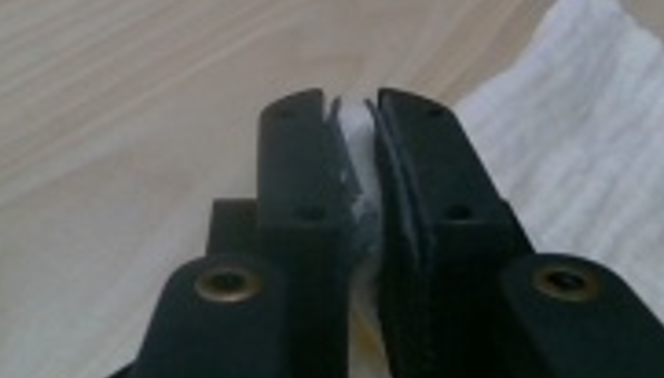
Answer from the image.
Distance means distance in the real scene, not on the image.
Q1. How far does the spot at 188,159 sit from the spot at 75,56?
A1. 4.7 cm.

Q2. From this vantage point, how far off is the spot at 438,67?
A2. 27.3 cm.

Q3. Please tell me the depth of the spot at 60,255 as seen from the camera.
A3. 19.2 cm.

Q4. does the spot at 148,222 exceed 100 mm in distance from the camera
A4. Yes.

